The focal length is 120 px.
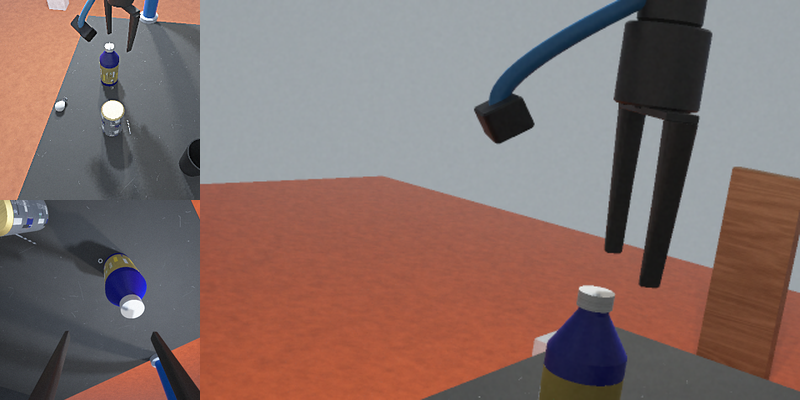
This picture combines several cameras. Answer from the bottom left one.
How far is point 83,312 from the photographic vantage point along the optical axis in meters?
0.38

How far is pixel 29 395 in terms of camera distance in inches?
28.66

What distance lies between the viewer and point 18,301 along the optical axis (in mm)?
354

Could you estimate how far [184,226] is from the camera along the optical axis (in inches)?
9.73

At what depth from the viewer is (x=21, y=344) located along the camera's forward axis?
1.522 ft

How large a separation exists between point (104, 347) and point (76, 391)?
44.5 cm

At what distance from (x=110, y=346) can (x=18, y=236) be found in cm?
43.4

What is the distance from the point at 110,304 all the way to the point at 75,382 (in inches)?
20.80

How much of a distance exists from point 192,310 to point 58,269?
0.41 meters

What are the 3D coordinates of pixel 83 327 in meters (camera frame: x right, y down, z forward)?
(-0.055, 0.093, 0.410)

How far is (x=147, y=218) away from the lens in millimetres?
240

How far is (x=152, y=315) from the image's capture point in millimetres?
379

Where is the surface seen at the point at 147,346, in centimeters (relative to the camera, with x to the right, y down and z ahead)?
(18.4, 18.2, 46.7)

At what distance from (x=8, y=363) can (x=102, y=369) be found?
0.42 metres

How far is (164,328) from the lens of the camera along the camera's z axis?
0.41 meters

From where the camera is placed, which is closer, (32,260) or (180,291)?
(32,260)

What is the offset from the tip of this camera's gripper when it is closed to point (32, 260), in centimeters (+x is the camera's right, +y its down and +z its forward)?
(-17.2, -13.4, 14.9)

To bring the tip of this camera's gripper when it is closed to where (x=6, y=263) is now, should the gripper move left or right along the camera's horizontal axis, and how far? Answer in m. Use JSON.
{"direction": "left", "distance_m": 0.236}

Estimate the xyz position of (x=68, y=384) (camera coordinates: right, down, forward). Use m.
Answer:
(-0.169, 0.458, 0.652)

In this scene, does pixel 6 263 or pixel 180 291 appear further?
pixel 180 291

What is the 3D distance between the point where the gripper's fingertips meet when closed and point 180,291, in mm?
294

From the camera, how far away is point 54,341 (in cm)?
45.3

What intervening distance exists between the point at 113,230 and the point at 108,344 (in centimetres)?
37.8
